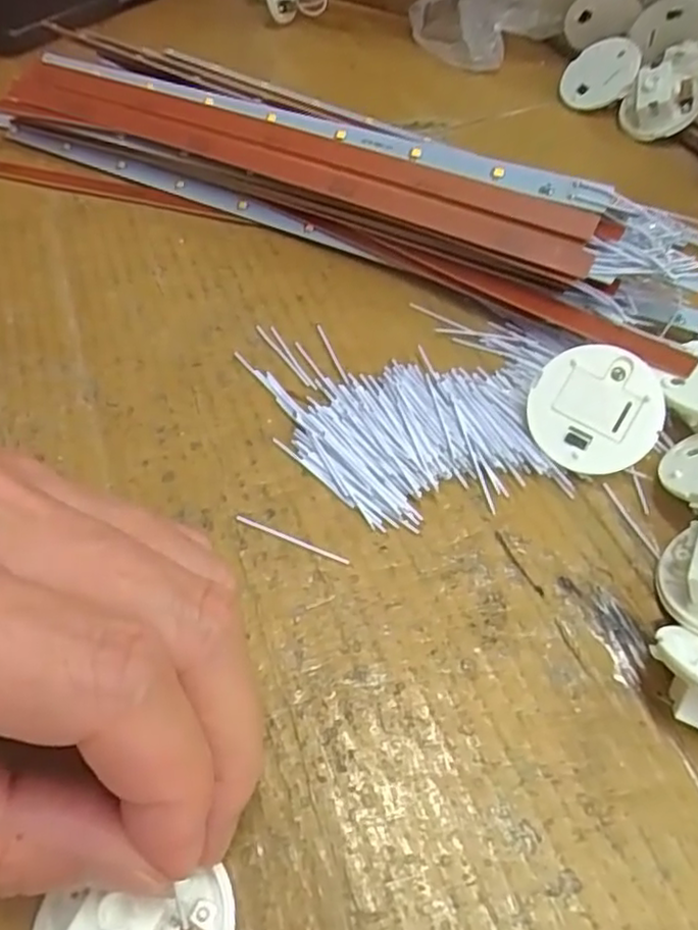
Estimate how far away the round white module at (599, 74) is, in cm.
34.9
